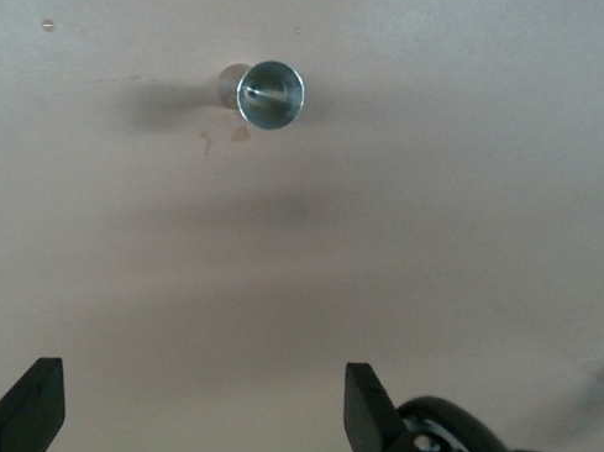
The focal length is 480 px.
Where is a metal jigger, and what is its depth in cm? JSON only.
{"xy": [268, 89], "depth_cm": 34.3}
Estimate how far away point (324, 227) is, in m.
0.500
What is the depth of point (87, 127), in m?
0.426
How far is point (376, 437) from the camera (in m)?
0.116
